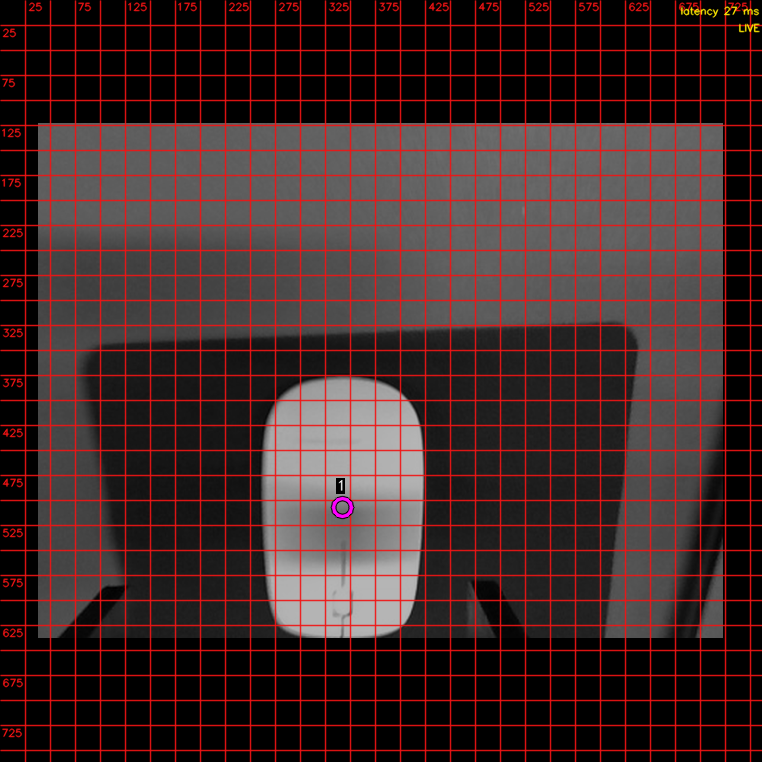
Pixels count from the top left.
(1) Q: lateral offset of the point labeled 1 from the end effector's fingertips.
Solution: right by 1.1 cm
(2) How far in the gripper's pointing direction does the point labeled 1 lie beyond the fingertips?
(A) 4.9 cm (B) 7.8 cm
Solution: (A)
